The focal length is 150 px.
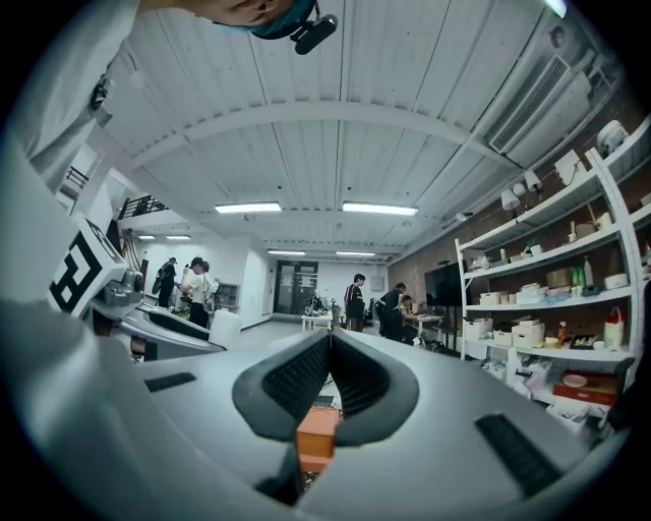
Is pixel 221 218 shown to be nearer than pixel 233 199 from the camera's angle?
No

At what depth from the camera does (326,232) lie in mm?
4227

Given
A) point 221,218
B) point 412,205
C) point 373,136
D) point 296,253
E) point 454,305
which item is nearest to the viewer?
point 373,136

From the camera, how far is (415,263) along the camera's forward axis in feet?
13.476

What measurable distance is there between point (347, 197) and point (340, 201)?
201 mm

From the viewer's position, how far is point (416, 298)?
12.600 ft

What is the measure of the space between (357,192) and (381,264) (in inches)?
135.46

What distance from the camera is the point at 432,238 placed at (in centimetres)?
324.1

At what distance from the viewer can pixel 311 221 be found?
361.1 centimetres

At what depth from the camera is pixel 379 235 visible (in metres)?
4.207

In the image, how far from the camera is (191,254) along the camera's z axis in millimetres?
4058

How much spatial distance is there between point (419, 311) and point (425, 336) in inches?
38.57

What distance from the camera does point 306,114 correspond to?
1.110 metres

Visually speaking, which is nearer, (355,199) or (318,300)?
(355,199)

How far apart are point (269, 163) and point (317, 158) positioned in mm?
716

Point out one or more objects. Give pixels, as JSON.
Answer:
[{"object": "box", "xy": [316, 432]}]

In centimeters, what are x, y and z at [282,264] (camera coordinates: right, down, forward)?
(-174.3, 29.2, 549.4)

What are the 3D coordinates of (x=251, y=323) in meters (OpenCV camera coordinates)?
(-2.522, 2.172, 4.425)
